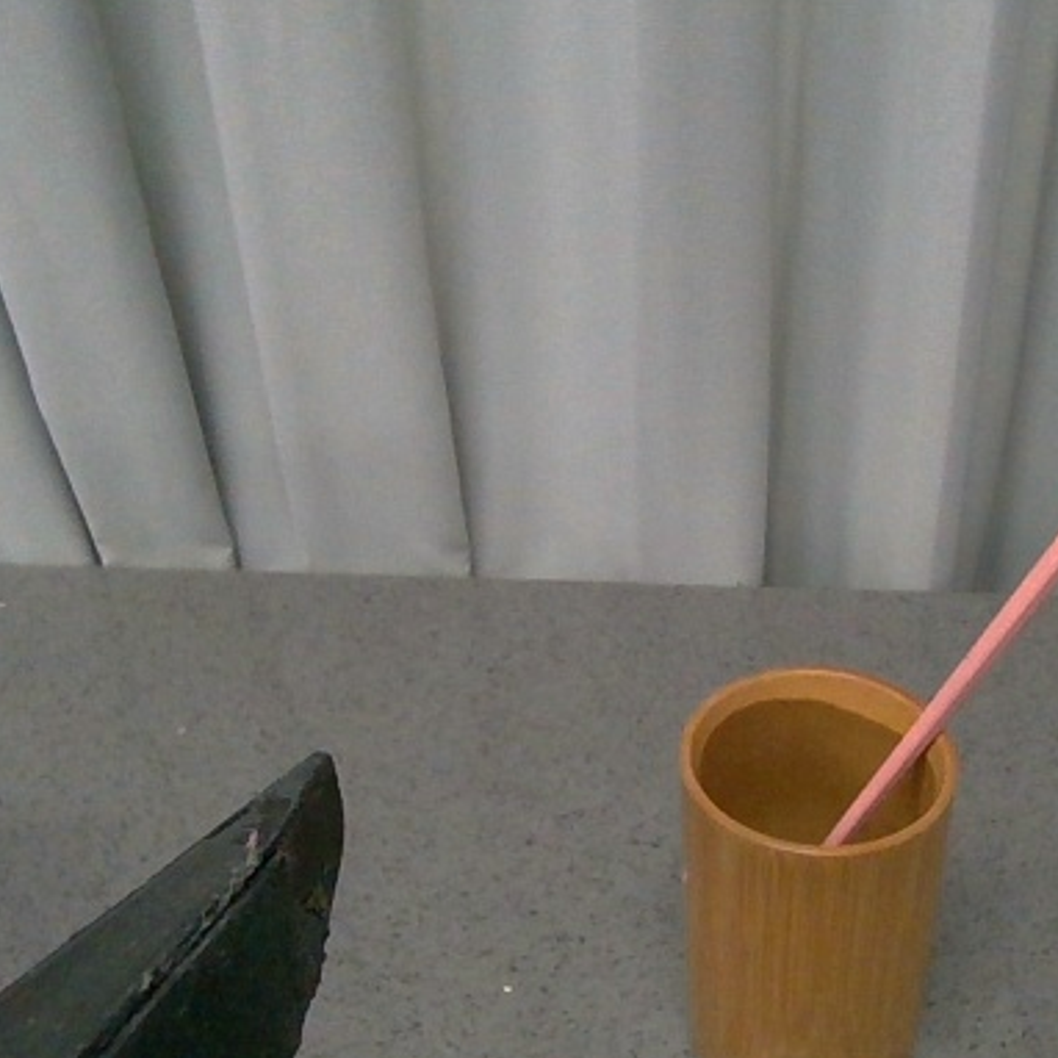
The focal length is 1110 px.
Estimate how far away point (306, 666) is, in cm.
57.5
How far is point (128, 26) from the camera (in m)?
0.53
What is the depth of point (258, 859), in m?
0.08
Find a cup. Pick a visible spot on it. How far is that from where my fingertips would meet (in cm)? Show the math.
Where the fingertips would meet: pixel (768, 784), depth ≈ 10.0 cm
Cup: pixel (807, 931), depth ≈ 31.1 cm
Ahead = object depth − fingertip depth = 31.1 − 10.0 = 21.1 cm
Right of the fingertips ≈ 2.8 cm
Down from the fingertips ≈ 8.9 cm
Straight-line distance = √(ahead² + right² + down²) = √(21.1² + 2.8² + 8.9²) = 23.1 cm
